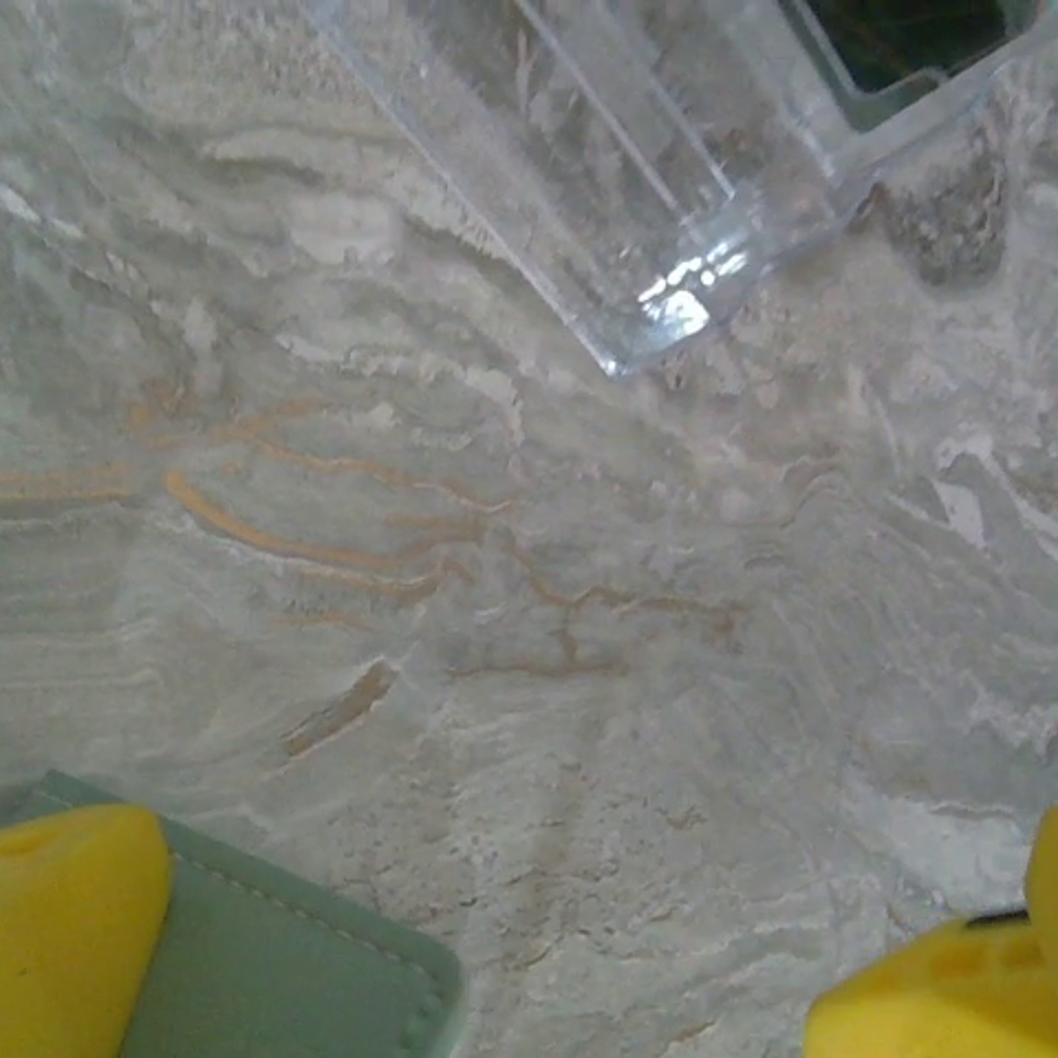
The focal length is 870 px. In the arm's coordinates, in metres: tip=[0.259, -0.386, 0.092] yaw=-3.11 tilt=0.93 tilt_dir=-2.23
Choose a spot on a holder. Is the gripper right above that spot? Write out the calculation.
Holder: at (289, 970)
Going straight down, the gripper lands at: (311, 805)
Error right in the image ≈ 0.000 m
Error up in the image ≈ -0.027 m
Image right, in the arm's axes = (cos(yaw), sin(yaw)) = (cos(-3.11), sin(-3.11)) = (-1.000, -0.032)
Image up, in the arm's axes = (-sin(yaw), cos(yaw)) = (0.032, -1.000)
Move = error right × image right + error up × image up = 0.000 × (-1.000, -0.032) + (-0.027) × (0.032, -1.000) = (-0.001, 0.027) m
Goal = tip + move = (0.259, -0.386) + (-0.001, 0.027) = (0.258, -0.359) m
Distance to move = √((-0.001)² + 0.027²) = 0.027 m
Lined up (within 0.02 m)? 0.027 ≥ 0.02, so no
